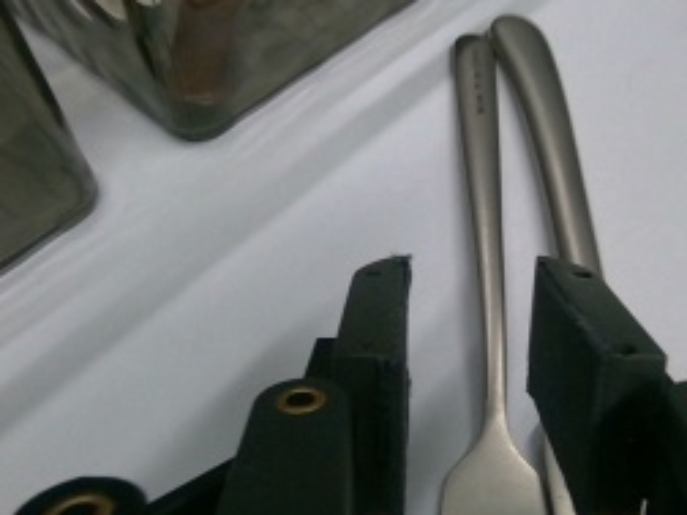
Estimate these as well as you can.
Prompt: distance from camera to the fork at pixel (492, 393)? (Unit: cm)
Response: About 13.1 centimetres from the camera.

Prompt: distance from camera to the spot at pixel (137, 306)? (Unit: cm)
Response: About 14.5 centimetres from the camera.

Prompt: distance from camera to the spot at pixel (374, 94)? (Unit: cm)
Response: About 18.2 centimetres from the camera.

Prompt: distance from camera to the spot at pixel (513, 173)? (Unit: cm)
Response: About 16.6 centimetres from the camera.

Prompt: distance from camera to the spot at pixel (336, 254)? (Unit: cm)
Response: About 15.3 centimetres from the camera.

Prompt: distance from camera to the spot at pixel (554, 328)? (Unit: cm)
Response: About 8.6 centimetres from the camera.

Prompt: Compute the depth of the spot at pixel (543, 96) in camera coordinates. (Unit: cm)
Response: Estimated at 17.6 centimetres.

